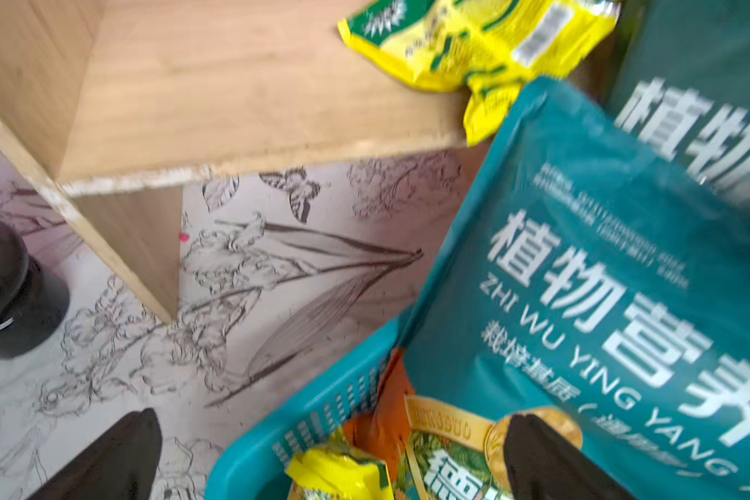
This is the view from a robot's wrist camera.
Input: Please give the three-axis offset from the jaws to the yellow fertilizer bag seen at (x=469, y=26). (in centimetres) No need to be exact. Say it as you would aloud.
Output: Right: nine centimetres, up: nine centimetres, forward: twenty centimetres
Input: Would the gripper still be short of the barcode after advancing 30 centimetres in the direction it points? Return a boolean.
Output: False
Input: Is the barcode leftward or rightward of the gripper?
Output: Right
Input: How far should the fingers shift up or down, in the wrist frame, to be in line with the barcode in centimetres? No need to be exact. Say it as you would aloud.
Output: Up: nine centimetres
